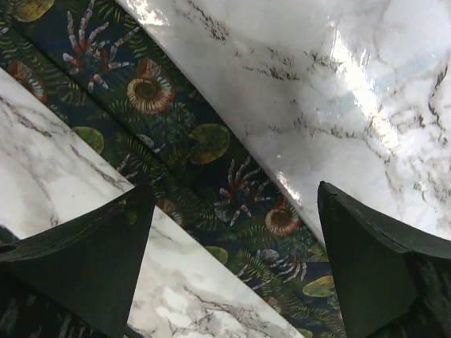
In which direction and by how much should the end effector translate sideways to align with the fabric located at (63,38)? Report lengths in millimetres.
Roughly 72 mm left for the fabric located at (63,38).
In this picture, how far from the camera is the fabric located at (63,38)? Report lengths in millimetres.
Roughly 132 mm from the viewpoint.
